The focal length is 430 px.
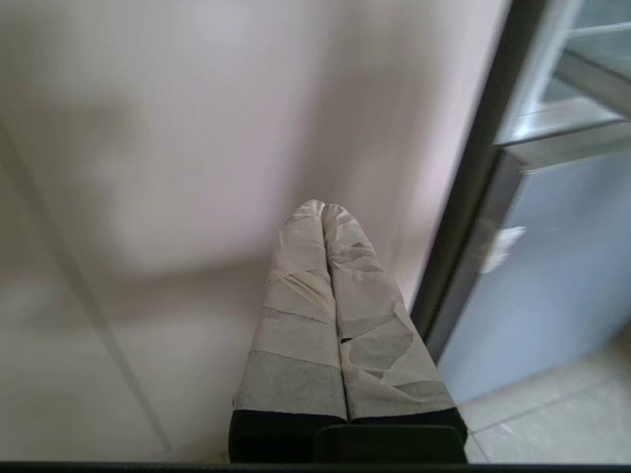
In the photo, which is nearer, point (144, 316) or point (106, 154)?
point (106, 154)

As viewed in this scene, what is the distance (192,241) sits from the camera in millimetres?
538

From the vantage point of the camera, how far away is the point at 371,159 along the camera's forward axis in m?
0.565

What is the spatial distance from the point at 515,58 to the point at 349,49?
0.750 ft

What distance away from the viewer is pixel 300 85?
0.452 m

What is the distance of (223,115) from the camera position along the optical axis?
44.1 cm

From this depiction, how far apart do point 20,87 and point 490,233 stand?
0.610 meters

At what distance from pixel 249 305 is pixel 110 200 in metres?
0.291

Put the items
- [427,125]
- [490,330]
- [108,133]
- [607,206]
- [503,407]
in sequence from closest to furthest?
[108,133] → [427,125] → [607,206] → [490,330] → [503,407]

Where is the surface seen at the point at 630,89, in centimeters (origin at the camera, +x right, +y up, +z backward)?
(35.4, 16.6, -51.9)

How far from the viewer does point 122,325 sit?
0.595m

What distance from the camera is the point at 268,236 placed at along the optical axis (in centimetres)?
57.7

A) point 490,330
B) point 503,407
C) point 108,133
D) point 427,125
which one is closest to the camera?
point 108,133

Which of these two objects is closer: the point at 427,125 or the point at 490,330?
the point at 427,125

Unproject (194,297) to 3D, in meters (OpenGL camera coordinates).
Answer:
(-0.175, -0.088, -0.614)

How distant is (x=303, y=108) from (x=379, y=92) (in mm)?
92

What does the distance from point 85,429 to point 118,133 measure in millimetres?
606

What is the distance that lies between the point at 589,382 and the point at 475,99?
106.0 centimetres

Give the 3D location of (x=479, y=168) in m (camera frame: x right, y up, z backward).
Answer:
(0.235, 0.099, -0.649)

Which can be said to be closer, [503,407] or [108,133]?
[108,133]

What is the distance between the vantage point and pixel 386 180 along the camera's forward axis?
1.981 feet

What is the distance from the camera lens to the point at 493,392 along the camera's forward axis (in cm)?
121.3

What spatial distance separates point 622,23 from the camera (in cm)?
62.9
